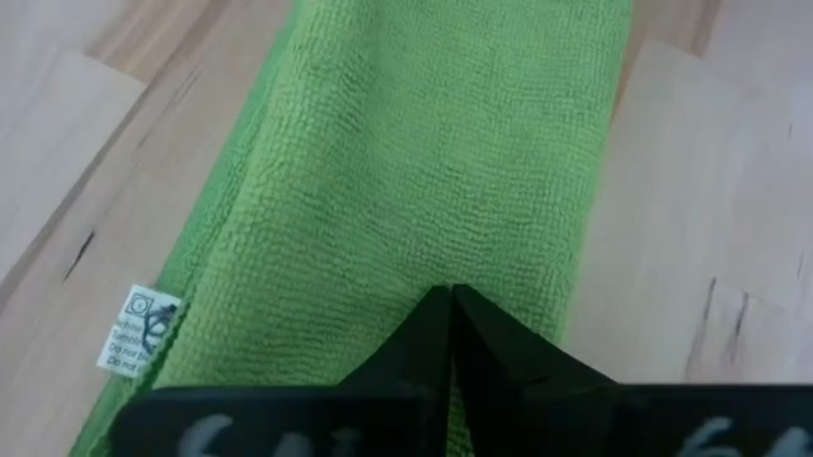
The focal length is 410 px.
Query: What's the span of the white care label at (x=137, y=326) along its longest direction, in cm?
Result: Approx. 2 cm
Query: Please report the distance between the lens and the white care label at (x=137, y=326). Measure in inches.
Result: Approx. 4 in
